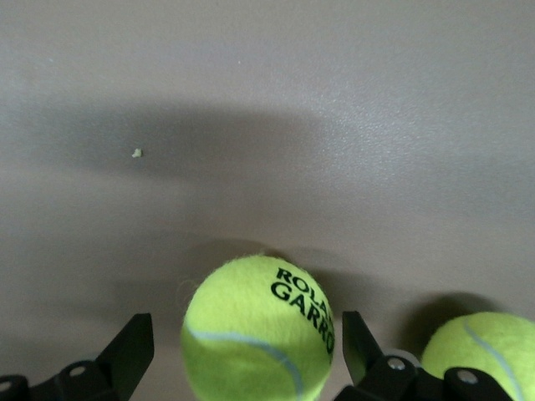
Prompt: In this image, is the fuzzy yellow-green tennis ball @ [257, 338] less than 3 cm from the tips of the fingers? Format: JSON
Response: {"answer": false}

